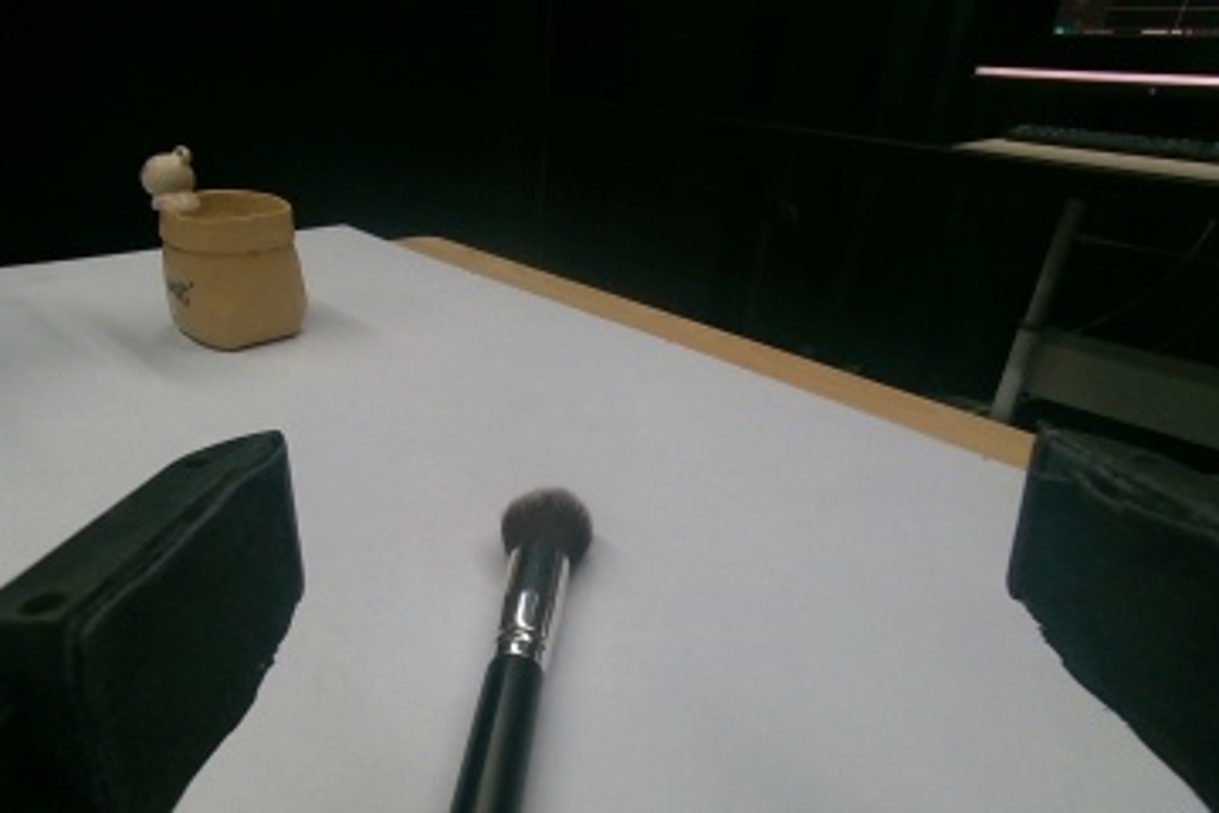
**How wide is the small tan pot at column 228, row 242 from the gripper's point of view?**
Roughly 7.2 centimetres

